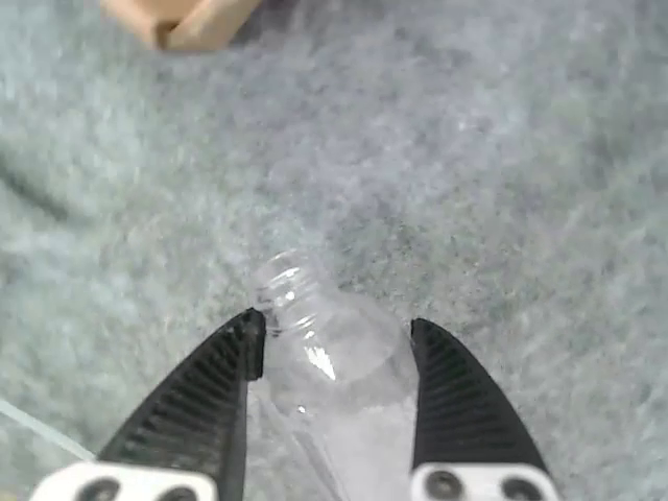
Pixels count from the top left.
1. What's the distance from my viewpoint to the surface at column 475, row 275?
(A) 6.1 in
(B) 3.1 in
(A)
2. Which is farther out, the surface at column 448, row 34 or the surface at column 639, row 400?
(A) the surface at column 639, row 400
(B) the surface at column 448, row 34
(A)
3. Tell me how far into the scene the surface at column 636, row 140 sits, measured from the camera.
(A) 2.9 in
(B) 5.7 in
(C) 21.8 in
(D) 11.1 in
(B)
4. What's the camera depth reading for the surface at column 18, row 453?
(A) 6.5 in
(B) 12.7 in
(A)
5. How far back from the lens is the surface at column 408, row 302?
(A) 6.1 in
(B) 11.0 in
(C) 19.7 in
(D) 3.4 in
(A)
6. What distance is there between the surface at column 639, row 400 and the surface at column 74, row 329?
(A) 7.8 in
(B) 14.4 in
(A)
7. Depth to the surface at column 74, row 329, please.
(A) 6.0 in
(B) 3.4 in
(A)
